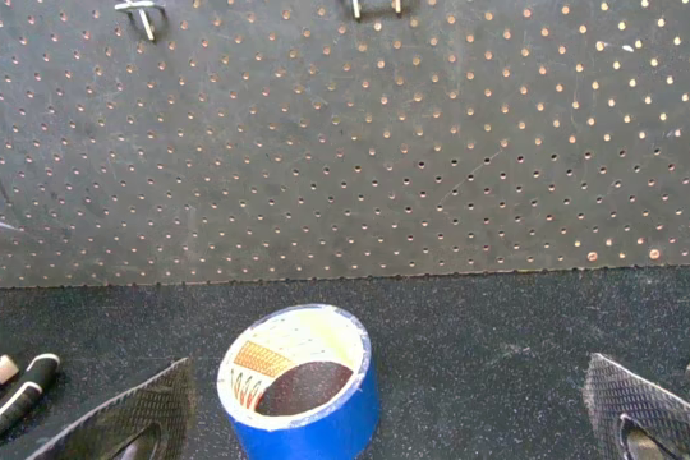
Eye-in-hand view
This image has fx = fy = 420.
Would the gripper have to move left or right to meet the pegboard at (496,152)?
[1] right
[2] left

1

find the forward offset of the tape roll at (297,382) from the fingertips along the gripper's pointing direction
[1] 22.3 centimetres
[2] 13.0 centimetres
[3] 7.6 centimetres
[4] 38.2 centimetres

2

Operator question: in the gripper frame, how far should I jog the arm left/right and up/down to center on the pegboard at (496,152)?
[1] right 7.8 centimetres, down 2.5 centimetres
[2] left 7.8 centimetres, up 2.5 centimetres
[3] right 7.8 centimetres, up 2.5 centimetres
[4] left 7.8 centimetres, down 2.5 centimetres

1

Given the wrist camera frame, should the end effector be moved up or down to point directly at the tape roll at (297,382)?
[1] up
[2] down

2

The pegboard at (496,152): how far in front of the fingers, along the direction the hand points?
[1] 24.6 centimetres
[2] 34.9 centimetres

1

